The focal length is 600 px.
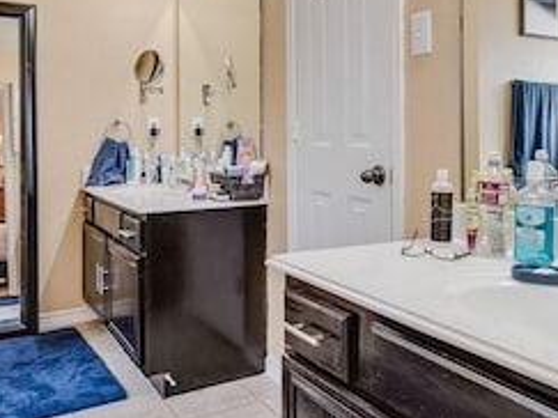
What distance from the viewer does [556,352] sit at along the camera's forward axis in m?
0.82

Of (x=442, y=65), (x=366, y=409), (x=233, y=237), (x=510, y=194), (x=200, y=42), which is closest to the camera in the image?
(x=366, y=409)

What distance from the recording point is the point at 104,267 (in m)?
3.25

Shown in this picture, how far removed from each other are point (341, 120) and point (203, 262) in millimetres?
946

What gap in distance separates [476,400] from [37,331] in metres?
3.22

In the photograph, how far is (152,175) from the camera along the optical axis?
12.5 feet

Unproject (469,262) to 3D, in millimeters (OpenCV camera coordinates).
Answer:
(466, 122, 1433)

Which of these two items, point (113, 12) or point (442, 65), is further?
point (113, 12)

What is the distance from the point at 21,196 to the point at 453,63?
2.75m

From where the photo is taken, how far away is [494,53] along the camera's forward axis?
1551 millimetres

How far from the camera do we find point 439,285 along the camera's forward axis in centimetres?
124

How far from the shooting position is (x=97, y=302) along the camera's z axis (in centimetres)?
345

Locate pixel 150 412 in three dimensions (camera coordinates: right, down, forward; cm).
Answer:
(-50, 80, 263)

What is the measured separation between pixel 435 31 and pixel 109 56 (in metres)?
2.53

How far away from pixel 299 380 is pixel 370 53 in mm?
1148

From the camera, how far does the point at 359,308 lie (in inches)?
48.3

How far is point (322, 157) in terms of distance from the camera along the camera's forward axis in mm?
2398

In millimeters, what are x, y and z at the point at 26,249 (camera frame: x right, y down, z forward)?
(-1417, 195, 3610)

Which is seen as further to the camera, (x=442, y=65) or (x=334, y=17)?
(x=334, y=17)

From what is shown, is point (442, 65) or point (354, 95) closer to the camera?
point (442, 65)

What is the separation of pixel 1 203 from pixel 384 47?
2547 mm

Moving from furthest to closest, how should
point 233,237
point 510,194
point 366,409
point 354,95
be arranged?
point 233,237, point 354,95, point 510,194, point 366,409

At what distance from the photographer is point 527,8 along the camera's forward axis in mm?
1433
